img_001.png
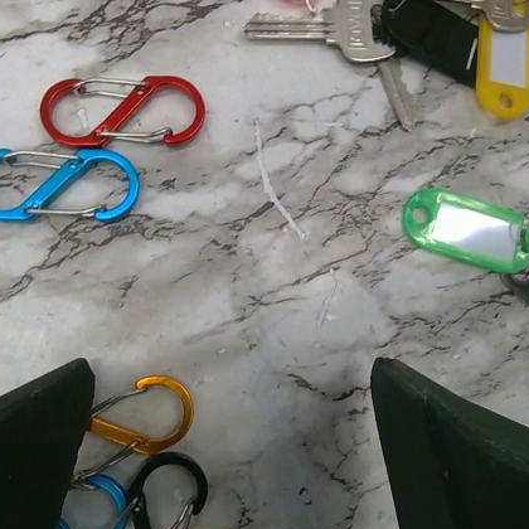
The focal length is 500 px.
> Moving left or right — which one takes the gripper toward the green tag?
Right.
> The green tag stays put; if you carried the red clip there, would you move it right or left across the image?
Right.
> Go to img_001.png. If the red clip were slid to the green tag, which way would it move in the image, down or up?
Down.
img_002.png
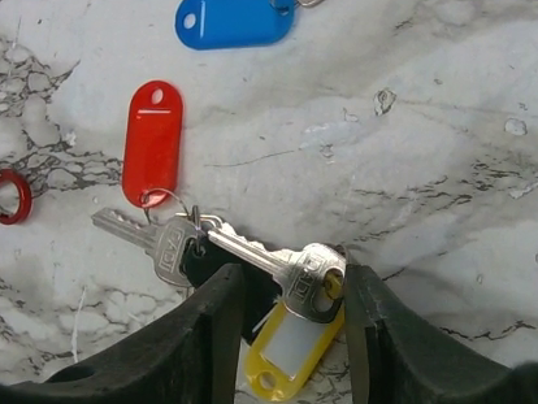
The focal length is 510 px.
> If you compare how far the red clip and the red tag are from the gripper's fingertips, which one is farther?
The red clip.
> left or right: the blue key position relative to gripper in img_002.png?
Left.
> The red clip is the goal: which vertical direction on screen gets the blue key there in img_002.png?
Down.
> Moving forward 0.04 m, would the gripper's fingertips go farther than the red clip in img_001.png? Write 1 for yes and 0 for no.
0
